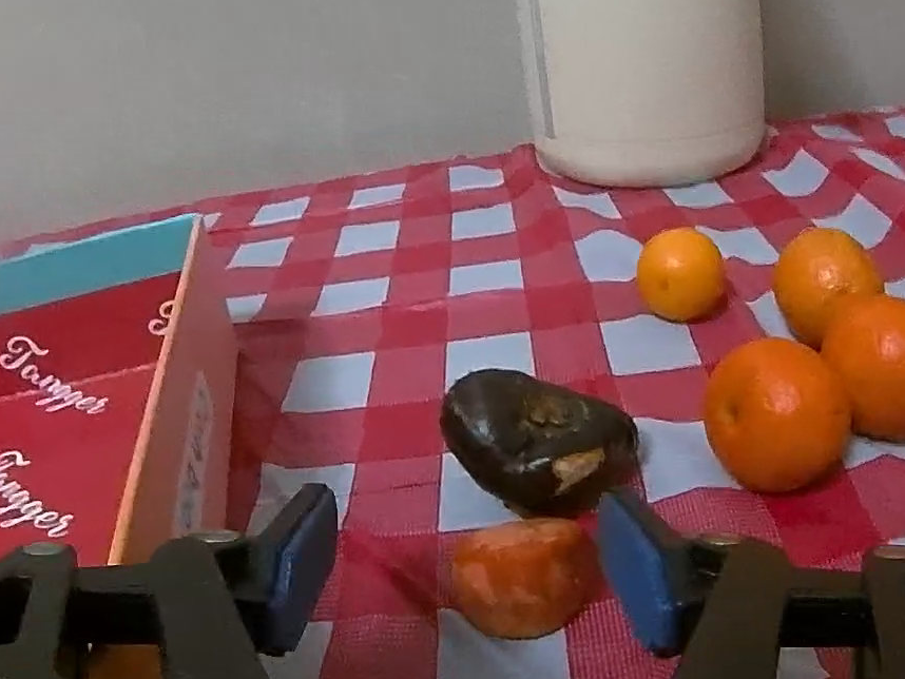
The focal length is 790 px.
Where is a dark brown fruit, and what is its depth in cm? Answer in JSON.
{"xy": [543, 448], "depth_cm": 18.7}
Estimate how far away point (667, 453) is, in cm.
21.1
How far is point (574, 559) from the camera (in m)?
0.164
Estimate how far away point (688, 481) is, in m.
0.201
